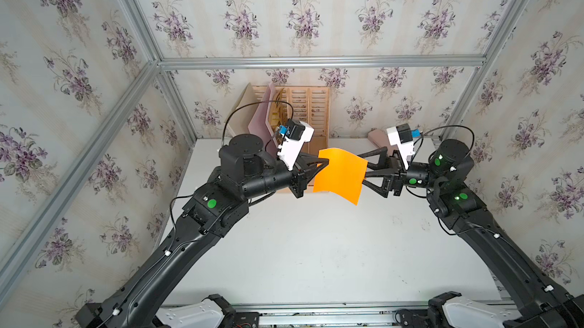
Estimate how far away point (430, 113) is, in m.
1.191
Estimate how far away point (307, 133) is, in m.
0.488
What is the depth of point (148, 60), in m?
0.922
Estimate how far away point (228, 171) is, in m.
0.436
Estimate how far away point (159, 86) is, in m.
0.998
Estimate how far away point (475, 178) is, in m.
1.068
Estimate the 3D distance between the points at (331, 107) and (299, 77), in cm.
19.9
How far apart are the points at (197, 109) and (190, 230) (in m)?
0.872
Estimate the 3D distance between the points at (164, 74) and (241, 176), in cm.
76.2
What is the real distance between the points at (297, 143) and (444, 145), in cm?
29.4
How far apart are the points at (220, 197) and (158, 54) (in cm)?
76.9
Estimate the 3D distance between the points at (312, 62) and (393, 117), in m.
0.458
